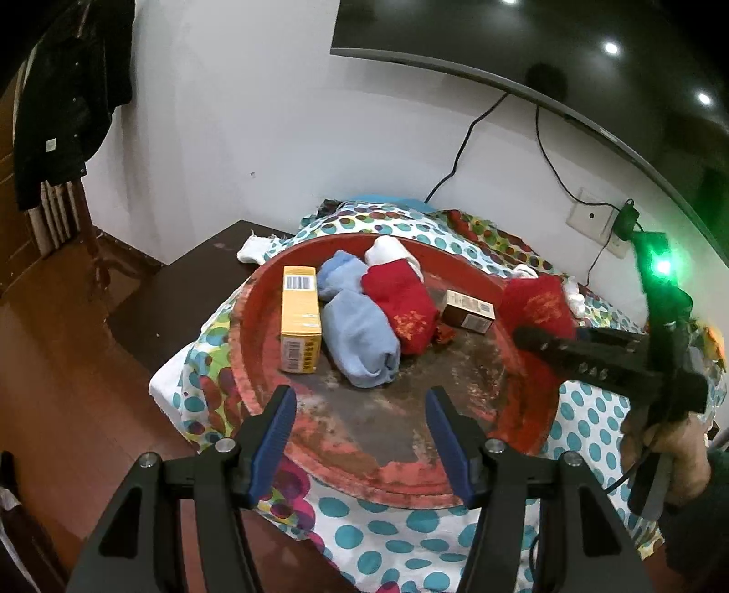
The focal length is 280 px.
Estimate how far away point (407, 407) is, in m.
0.23
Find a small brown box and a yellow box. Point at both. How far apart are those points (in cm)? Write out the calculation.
Small brown box: pixel (468, 311), depth ≈ 29.6 cm
Yellow box: pixel (299, 319), depth ≈ 21.1 cm
Offset across the image ≈ 16.7 cm
Depth offset = 29.6 − 21.1 = 8.5 cm
Distance = √(offset across the image² + depth offset²) = √(16.7² + 8.5²) = 18.7 cm
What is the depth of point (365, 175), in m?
0.54
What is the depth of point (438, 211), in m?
0.50
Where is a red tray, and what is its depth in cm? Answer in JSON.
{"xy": [410, 475], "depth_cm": 18.4}
